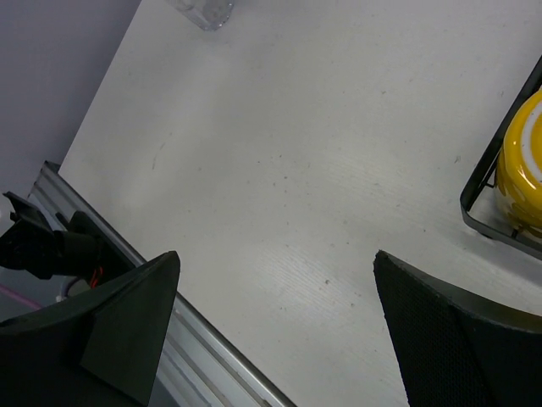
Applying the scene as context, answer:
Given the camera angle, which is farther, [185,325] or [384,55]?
[185,325]

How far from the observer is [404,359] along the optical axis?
11.1 centimetres

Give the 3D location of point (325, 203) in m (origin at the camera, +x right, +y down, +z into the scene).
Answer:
(0.049, -0.006, 0.341)

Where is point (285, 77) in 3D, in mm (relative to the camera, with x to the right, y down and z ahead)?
(10, -160, 405)

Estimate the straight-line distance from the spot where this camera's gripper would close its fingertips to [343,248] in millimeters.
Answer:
184

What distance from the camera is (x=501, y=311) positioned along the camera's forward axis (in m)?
0.076

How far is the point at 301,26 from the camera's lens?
0.409m

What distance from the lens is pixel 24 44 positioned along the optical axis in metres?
0.563

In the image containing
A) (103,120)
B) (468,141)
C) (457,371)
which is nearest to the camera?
(457,371)

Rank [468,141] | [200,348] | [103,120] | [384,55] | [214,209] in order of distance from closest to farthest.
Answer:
1. [468,141]
2. [384,55]
3. [200,348]
4. [214,209]
5. [103,120]

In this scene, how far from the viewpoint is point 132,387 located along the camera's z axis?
10.0 centimetres

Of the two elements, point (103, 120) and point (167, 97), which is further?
point (103, 120)

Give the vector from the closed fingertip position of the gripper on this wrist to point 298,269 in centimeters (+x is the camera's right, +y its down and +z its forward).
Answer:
(2.3, 4.4, 19.1)

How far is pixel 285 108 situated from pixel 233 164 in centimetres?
9.3

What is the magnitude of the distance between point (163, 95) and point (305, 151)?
0.940 ft

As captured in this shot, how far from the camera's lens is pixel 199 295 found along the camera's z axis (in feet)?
1.304

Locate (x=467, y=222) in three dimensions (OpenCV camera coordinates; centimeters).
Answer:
(13.9, 1.0, 24.1)

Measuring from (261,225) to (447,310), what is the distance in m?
0.299

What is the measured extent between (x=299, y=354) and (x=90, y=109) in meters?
0.595

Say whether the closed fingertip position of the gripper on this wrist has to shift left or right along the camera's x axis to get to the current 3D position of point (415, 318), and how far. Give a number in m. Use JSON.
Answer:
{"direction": "right", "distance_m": 0.044}

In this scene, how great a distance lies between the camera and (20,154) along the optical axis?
626 mm

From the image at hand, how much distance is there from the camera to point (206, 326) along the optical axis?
381 millimetres

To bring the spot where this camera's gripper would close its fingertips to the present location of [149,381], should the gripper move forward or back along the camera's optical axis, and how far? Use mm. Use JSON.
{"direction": "back", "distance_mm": 37}

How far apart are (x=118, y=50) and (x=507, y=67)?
25.19 inches

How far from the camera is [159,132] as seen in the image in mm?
508

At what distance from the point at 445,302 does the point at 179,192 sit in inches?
16.34

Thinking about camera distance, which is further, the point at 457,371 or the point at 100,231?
the point at 100,231
